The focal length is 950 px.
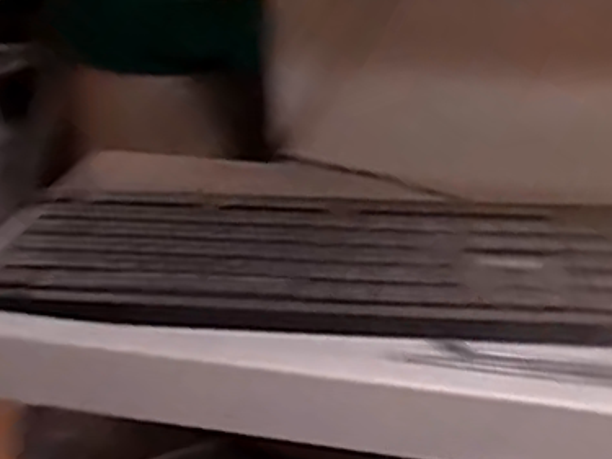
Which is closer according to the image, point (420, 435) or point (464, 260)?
point (420, 435)

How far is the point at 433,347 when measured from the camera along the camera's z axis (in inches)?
20.91

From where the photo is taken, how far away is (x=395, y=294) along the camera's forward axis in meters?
0.562

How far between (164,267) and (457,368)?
0.194m

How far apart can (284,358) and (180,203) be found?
0.559 feet

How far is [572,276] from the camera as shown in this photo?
559 mm

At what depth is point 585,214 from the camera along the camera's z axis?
629mm

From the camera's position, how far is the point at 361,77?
2.242 feet

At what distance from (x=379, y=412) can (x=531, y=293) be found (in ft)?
0.390

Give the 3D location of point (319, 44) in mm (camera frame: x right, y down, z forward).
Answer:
(9, -125, 650)

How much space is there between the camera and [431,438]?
1.649 feet

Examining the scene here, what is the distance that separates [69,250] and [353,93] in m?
0.230

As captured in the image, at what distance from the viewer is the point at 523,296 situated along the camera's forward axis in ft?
1.800

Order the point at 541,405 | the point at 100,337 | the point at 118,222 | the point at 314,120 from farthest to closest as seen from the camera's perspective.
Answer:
the point at 314,120 → the point at 118,222 → the point at 100,337 → the point at 541,405

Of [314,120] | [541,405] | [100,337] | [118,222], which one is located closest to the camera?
[541,405]

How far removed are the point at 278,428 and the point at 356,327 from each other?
0.073 metres

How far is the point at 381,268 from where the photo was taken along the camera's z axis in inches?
22.76

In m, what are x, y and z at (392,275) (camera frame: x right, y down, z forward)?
(0.053, 0.028, 0.573)

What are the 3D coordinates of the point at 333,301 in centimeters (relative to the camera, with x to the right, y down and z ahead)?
(1.7, 4.3, 56.0)

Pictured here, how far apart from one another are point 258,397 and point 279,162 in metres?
0.250

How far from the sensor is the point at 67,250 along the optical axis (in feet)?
2.006

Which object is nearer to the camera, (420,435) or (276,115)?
(420,435)
